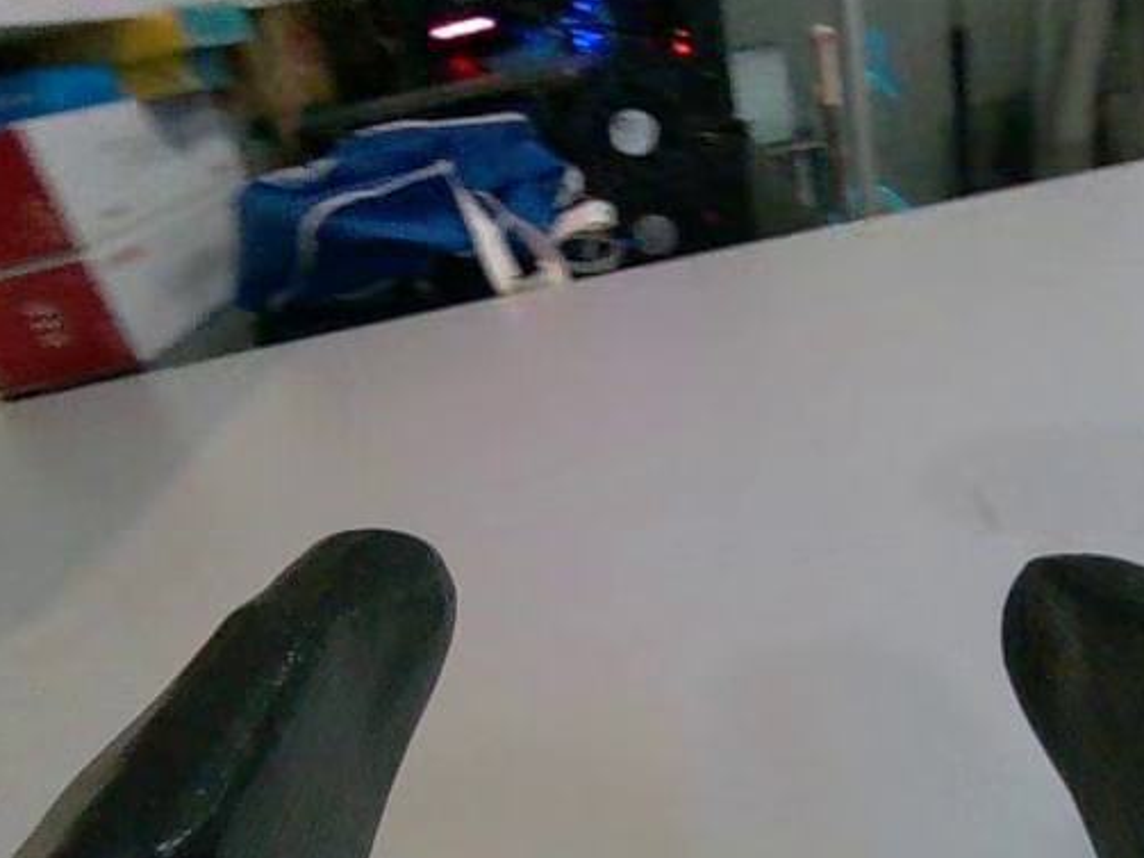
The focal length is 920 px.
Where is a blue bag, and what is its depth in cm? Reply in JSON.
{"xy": [355, 221], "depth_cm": 78.7}
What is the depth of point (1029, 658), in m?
0.099
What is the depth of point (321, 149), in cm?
113.8
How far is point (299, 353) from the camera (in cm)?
75.0
